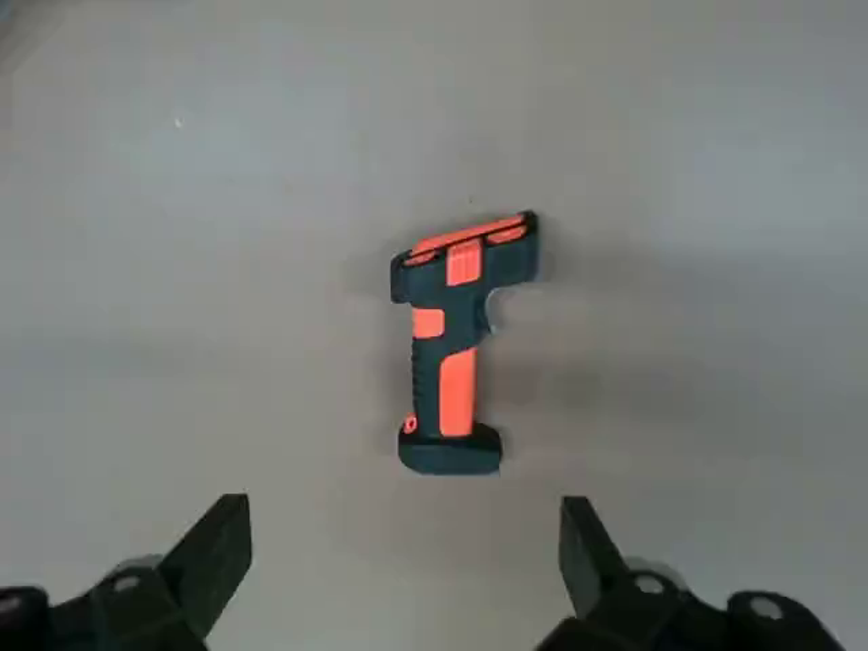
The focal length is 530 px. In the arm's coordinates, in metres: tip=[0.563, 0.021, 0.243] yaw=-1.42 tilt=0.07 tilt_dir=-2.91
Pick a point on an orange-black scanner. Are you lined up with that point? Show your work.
Orange-black scanner: at (455, 339)
Spot straight below the gripper: (427, 349)
Error right in the picture ~ 0.018 m
Error up in the picture ~ 0.007 m
Picture right, in the arm's axes = (cos(yaw), sin(yaw)) = (cos(-1.42), sin(-1.42)) = (0.150, -0.989)
Picture up, in the arm's axes = (-sin(yaw), cos(yaw)) = (0.989, 0.150)
Move = error right * picture right + error up * picture up = 0.018 * (0.150, -0.989) + 0.007 * (0.989, 0.150) = (0.010, -0.017) m
New position = tip + move = (0.563, 0.021) + (0.010, -0.017) = (0.573, 0.004) m
Distance to move = sqrt(0.010**2 + (-0.017)**2) = 0.01972 m
Lined up (within 0.02 m)? 0.01972 < 0.02, so yes
